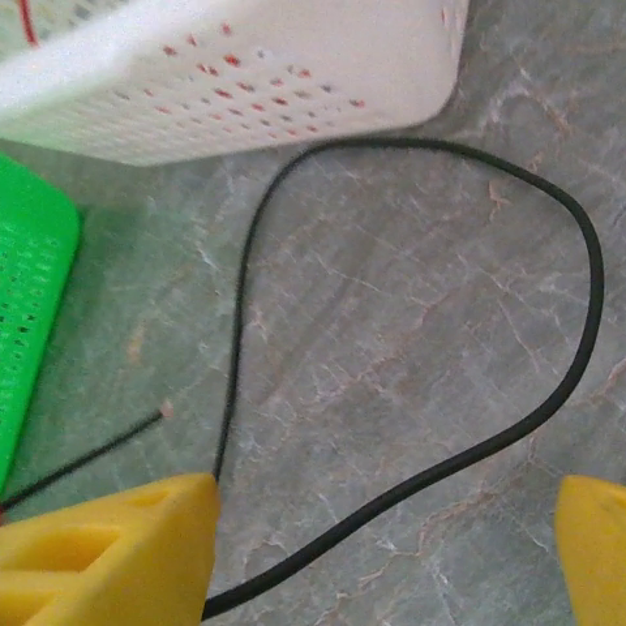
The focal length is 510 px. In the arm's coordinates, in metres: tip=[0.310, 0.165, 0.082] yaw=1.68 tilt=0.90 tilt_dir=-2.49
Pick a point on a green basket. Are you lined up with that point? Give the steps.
Green basket: at (21, 222)
Going straight down, the gripper lands at: (514, 483)
Gap right in the picture ≈ -0.243 m
Gap up in the picture ≈ 0.126 m
Picture right, in the arm's axes = (cos(yaw), sin(yaw)) = (cos(1.68), sin(1.68)) = (-0.109, 0.994)
Picture up, in the arm's axes = (-sin(yaw), cos(yaw)) = (-0.994, -0.109)
Move = gap right · picture right + gap up · picture up = -0.243 · (-0.109, 0.994) + 0.126 · (-0.994, -0.109) = (-0.099, -0.255) m
Goal = tip + move = (0.310, 0.165) + (-0.099, -0.255) = (0.211, -0.090) m
Distance to move = √((-0.099)² + (-0.255)²) = 0.274 m
Lined up (within 0.02 m)? 0.274 ≥ 0.02, so no
